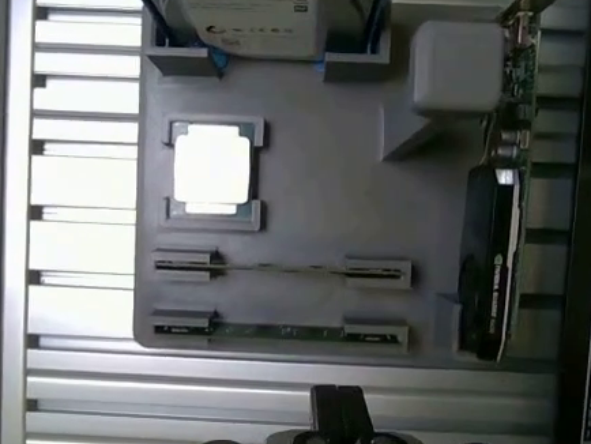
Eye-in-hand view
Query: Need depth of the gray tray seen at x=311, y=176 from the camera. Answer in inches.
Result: around 12.4 inches
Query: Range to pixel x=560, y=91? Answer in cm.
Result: around 32.0 centimeters
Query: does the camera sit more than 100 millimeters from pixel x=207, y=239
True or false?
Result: true
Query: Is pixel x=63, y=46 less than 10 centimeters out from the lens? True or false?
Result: false
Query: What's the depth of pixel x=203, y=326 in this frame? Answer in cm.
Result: around 29.9 centimeters
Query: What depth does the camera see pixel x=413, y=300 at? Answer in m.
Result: around 0.312 meters
